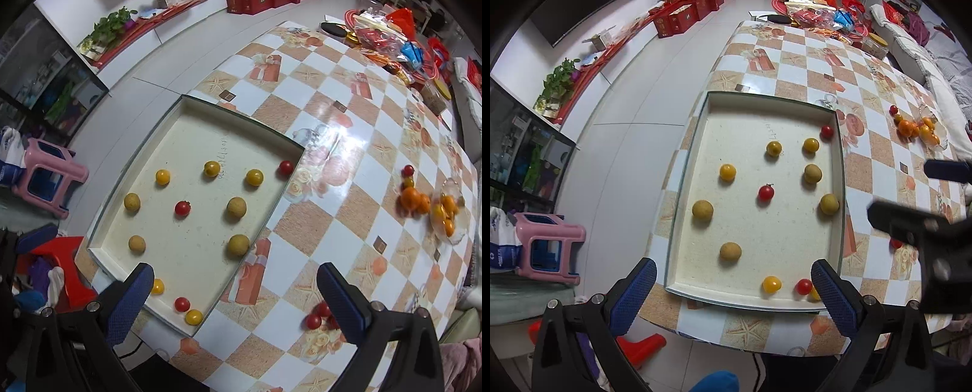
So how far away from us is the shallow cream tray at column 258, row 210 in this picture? Looks like 10.1 inches.
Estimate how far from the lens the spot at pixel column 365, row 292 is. The camera is 8.7 inches from the spot at pixel column 365, row 292.
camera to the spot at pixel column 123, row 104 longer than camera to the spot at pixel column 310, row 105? yes
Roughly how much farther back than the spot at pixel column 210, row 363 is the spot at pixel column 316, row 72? Estimated 4.5 inches.
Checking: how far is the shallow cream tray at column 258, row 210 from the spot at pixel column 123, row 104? About 51.8 inches apart.
